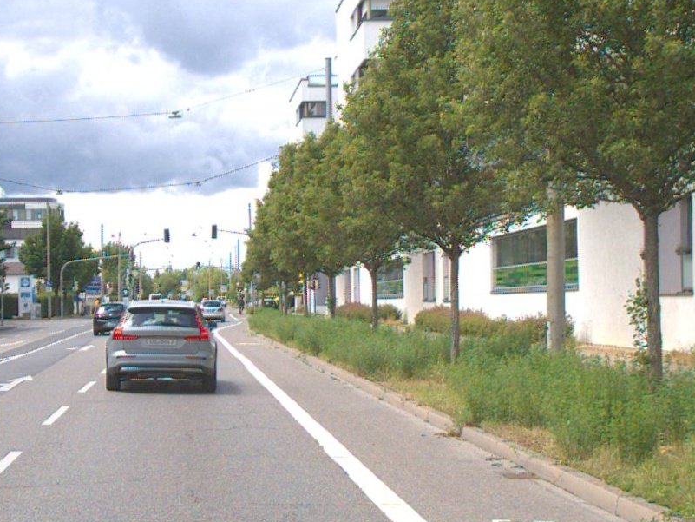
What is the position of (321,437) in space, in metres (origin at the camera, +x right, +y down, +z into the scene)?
(-0.29, 1.85, 15.47)

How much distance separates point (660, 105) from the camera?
14.6 meters

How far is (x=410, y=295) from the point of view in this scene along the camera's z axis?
7566cm

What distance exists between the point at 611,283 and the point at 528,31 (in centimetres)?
2705

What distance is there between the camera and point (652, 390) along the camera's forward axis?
13692mm

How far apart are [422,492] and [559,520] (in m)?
1.56

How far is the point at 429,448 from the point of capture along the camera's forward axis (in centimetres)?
1451

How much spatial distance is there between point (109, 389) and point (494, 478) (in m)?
11.7

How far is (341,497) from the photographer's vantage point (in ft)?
35.5

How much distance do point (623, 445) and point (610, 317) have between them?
29.1 m

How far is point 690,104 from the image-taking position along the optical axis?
14.2 m

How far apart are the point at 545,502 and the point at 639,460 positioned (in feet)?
4.84

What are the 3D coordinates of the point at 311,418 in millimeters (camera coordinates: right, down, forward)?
(-458, 1903, 17784)

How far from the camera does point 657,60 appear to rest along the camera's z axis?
14.5 metres

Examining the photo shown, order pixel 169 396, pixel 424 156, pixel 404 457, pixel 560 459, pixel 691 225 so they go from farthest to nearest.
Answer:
pixel 691 225
pixel 424 156
pixel 169 396
pixel 404 457
pixel 560 459

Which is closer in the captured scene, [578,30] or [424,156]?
[578,30]

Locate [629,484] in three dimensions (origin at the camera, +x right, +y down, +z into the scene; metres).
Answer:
(2.12, 1.61, 10.87)

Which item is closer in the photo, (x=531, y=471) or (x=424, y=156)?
(x=531, y=471)

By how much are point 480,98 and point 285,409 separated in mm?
5351

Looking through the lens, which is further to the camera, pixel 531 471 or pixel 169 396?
pixel 169 396

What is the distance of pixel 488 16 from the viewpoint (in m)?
15.6

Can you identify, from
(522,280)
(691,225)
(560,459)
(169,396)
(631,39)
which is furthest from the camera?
(522,280)

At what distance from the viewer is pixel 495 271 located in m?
56.0
